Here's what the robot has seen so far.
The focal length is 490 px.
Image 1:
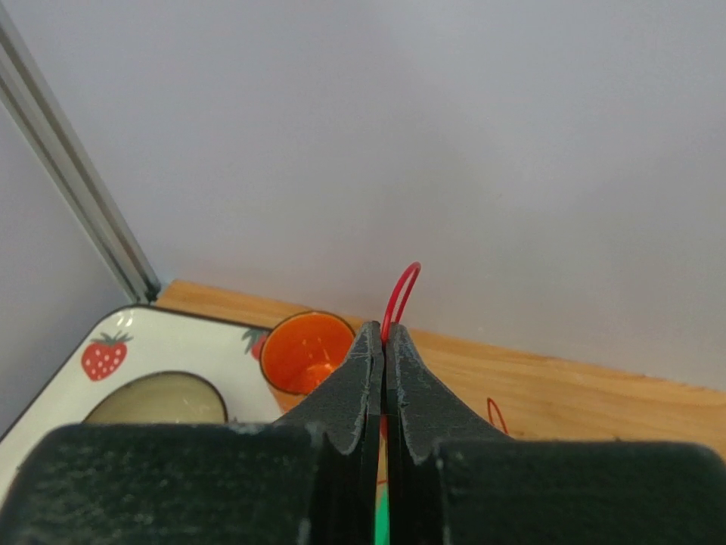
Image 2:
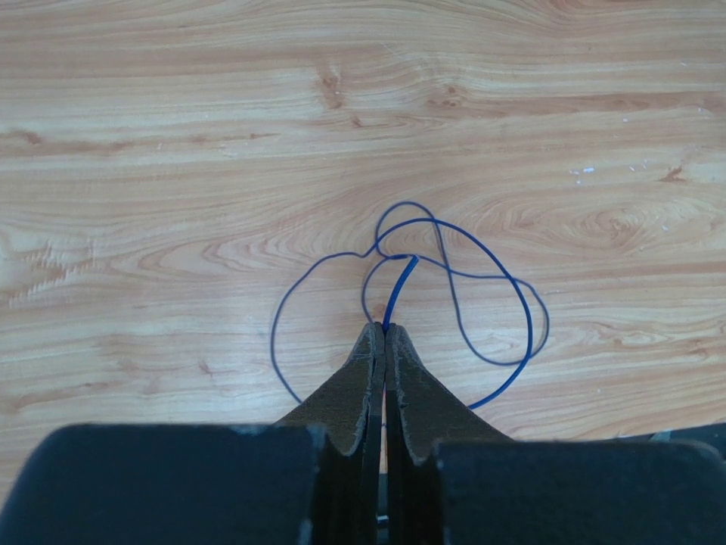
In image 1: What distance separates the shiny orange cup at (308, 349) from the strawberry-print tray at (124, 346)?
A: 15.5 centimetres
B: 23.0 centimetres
B
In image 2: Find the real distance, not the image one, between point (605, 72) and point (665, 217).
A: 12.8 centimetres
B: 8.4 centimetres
A
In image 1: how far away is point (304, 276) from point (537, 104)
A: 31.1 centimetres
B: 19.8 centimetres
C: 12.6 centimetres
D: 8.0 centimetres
A
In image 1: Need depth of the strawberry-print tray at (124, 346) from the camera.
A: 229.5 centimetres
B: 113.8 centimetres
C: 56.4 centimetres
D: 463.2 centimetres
C
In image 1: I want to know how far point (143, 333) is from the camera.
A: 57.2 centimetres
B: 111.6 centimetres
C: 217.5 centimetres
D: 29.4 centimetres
A
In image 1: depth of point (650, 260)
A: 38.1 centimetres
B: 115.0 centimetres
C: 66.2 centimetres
A
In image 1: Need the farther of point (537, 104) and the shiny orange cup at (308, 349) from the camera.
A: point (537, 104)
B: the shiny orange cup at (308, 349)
B
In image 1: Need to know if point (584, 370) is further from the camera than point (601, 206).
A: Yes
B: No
A
